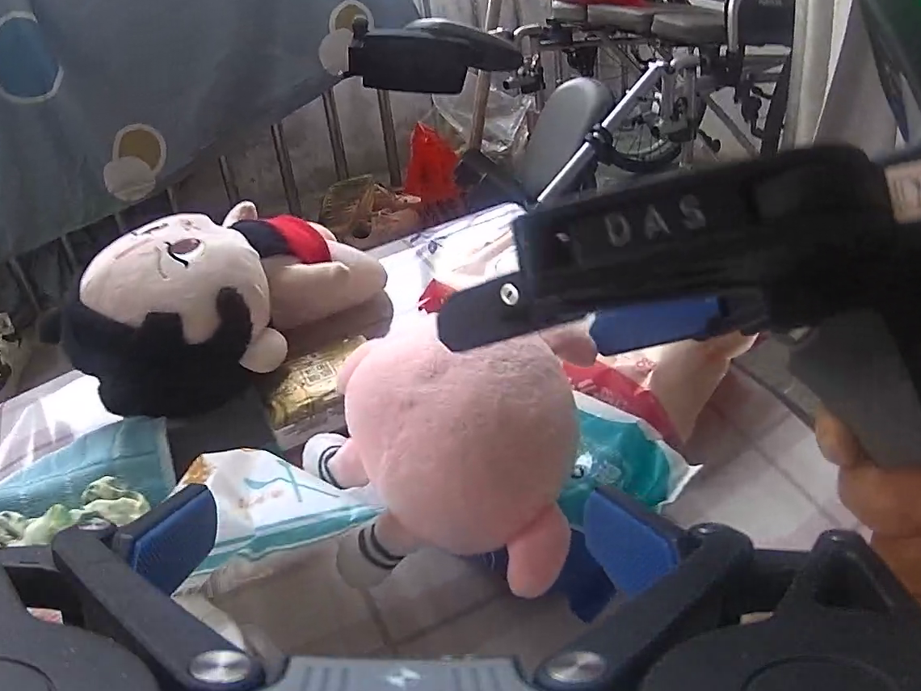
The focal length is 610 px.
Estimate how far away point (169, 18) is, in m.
1.123
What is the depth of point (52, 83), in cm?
106.8
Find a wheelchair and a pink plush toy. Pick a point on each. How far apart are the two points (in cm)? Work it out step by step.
Wheelchair: pixel (703, 42), depth: about 87.2 cm
Pink plush toy: pixel (460, 430), depth: about 20.9 cm
Offset across the image: about 77.0 cm
Depth offset = 87.2 - 20.9 = 66.3 cm
Distance = sqrt(offset across the image^2 + depth offset^2) = sqrt(77.0^2 + 66.3^2) = 101.6 cm
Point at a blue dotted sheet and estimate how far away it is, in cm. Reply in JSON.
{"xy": [31, 42], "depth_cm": 99.8}
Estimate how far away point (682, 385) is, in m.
0.294
